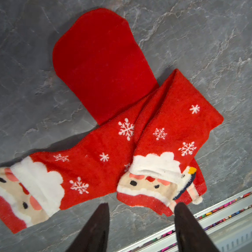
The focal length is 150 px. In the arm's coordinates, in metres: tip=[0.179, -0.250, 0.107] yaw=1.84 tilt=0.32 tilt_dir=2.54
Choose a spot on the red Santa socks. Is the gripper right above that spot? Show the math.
Red Santa socks: at (167, 135)
Going straight down, the gripper lands at: (120, 153)
Gap right in the picture ≈ 0.052 m
Gap up in the picture ≈ 0.022 m
Picture right, in the arm's axes = (cos(yaw), sin(yaw)) = (cos(1.84), sin(1.84)) = (-0.266, 0.964)
Picture up, in the arm's axes = (-sin(yaw), cos(yaw)) = (-0.964, -0.266)
Move = gap right × picture right + gap up × picture up = 0.052 × (-0.266, 0.964) + 0.022 × (-0.964, -0.266) = (-0.035, 0.044) m
New position = tip + move = (0.179, -0.250) + (-0.035, 0.044) = (0.144, -0.206) m
Length of the move = √((-0.035)² + 0.044²) = 0.056 m
Lined up (within 0.02 m)? 0.056 ≥ 0.02, so no
